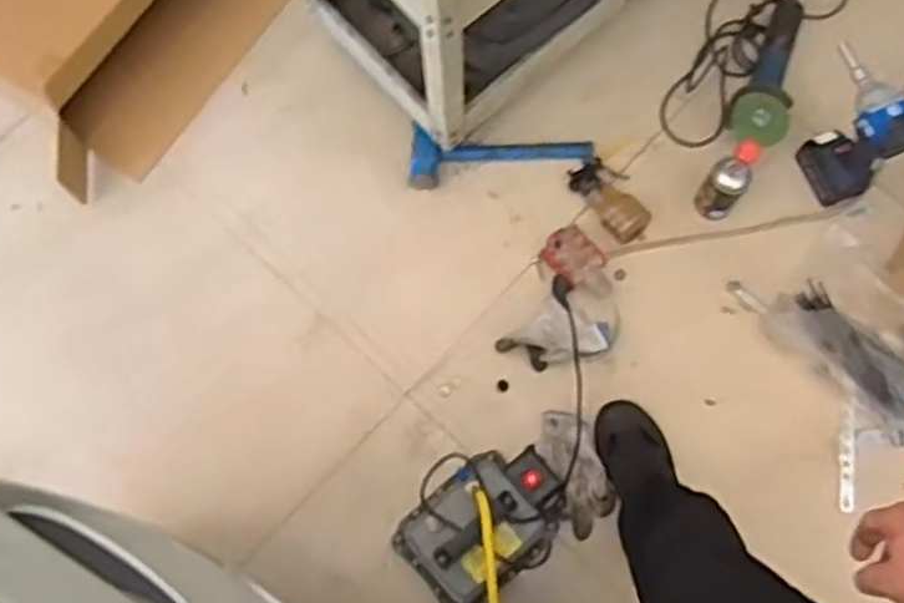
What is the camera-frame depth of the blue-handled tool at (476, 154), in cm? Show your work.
Edge pixels: (410, 147), (600, 164)
Actual span across the line of sight ~ 31.1 cm
Span in pixels = sqrt((600 - 410)**2 + (164 - 147)**2) = 191 px
Focal length ~ 910 px
Distance = focal length * actual span / span in pixels = 910 * 31.1 / 191 = 148.2 cm
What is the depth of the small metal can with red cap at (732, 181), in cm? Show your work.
Edge pixels: (756, 142), (703, 219)
Actual span across the line of sight ~ 14.3 cm
Span in pixels = sqrt((756 - 703)**2 + (219 - 142)**2) = 93 px
Distance = focal length * actual span / span in pixels = 910 * 14.3 / 93 = 139.9 cm
